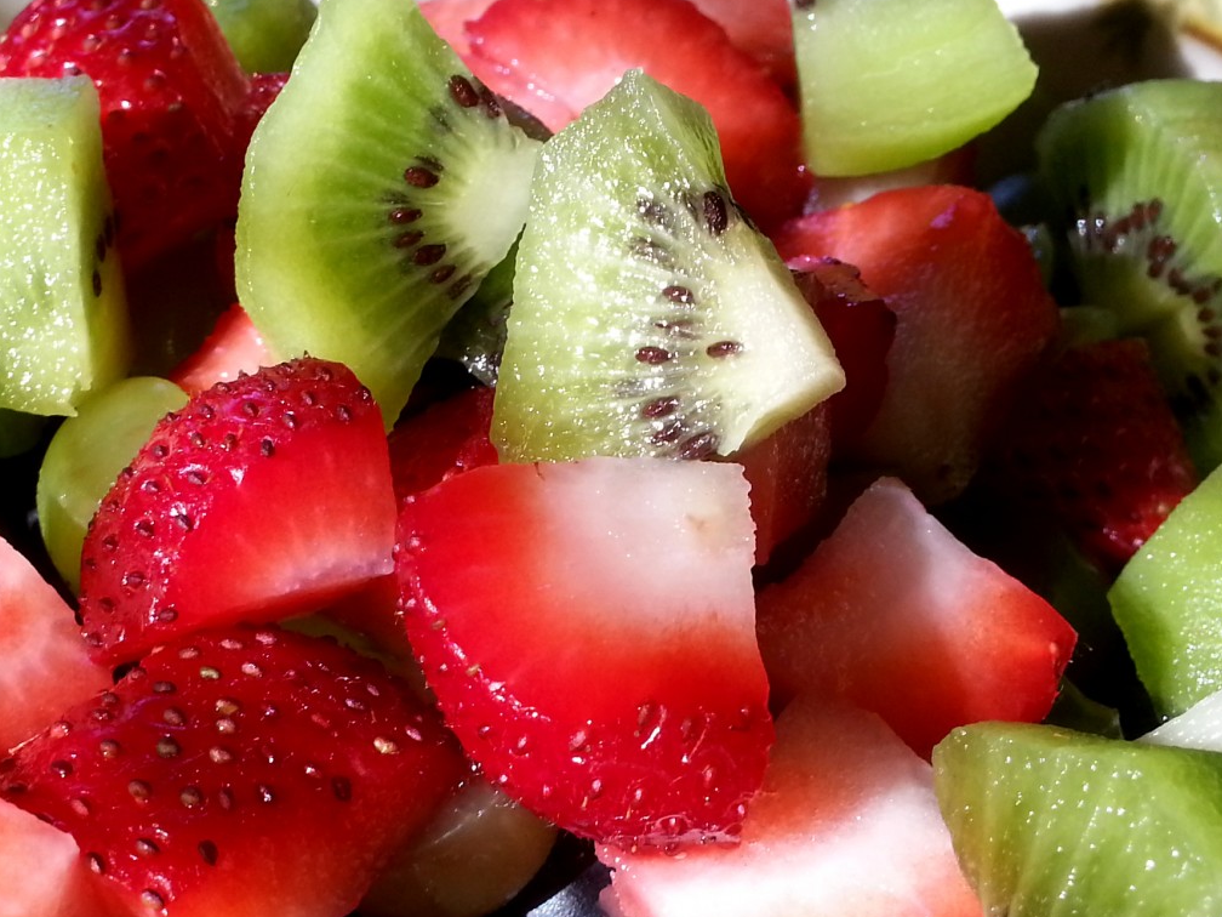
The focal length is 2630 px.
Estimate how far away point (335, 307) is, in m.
0.18
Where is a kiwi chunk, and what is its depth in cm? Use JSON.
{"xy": [1171, 915], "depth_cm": 15.2}
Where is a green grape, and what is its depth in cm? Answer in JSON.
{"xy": [96, 461], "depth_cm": 18.3}
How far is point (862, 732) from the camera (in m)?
0.17
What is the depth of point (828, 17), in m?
0.20
